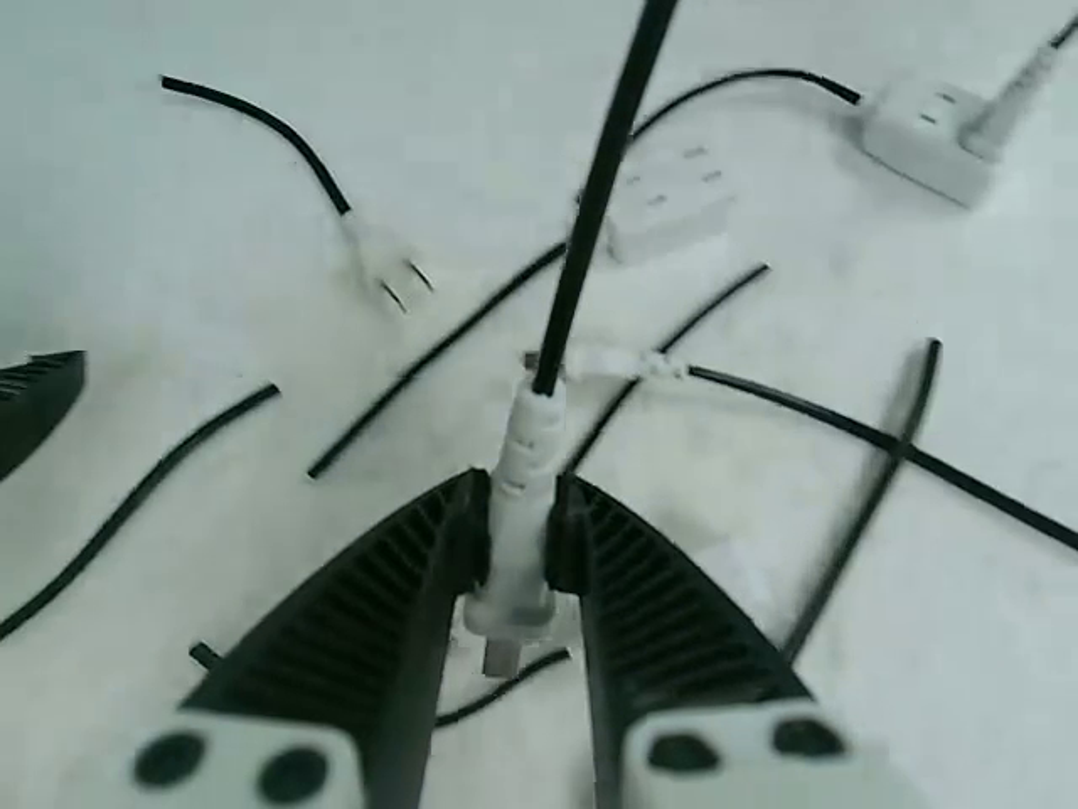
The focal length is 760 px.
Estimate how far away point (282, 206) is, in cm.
32.8
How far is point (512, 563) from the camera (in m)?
0.13
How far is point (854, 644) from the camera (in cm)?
22.3
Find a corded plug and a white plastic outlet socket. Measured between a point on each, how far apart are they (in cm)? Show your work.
Corded plug: pixel (391, 273), depth ≈ 30.3 cm
White plastic outlet socket: pixel (912, 127), depth ≈ 28.8 cm
Gap in the image plane ≈ 20.7 cm
Depth gap = 30.3 - 28.8 = 1.5 cm
Total distance = √(gap in the image plane² + depth gap²) = √(20.7² + 1.5²) = 20.8 cm
